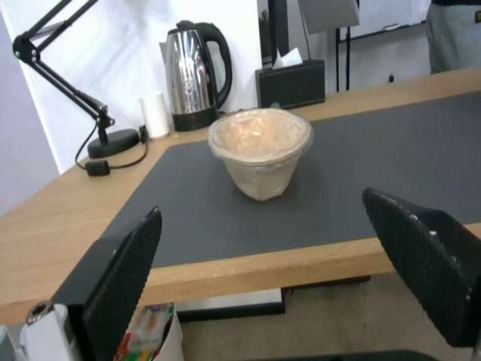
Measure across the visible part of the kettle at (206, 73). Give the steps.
True span ~ 19.7 cm
Endpoints: (167, 77), (231, 71)
Apparent span = sqrt((231 - 167)**2 + (77 - 71)**2) = 64 px
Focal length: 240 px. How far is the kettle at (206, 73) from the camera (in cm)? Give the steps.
Depth = focal length * true span / apparent span = 240 * 19.7 / 64 = 73.9 cm
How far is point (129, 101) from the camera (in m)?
0.868
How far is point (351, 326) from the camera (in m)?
1.124
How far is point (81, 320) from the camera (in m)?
0.064
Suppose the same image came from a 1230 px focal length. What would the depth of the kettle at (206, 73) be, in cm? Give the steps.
Depth = focal length * true span / apparent span = 1230 * 19.7 / 64 = 378.6 cm
